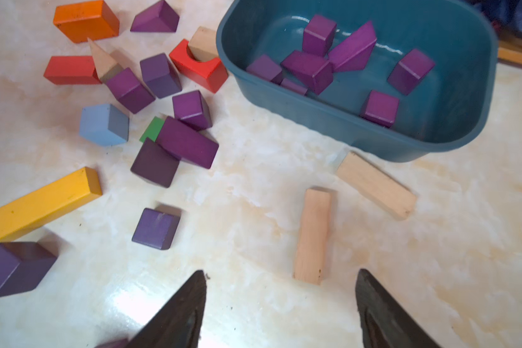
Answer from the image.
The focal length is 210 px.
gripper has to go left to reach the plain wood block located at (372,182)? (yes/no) No.
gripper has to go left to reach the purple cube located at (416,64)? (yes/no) No.
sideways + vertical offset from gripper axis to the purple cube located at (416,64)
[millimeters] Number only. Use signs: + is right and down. 147, -73
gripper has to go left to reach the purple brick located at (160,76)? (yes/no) Yes.
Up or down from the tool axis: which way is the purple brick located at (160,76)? up
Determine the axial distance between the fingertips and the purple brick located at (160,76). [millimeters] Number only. 182
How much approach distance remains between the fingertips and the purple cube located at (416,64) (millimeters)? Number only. 186
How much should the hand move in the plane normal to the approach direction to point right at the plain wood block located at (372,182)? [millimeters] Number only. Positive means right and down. 91, 22
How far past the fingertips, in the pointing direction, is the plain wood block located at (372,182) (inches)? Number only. 4.5
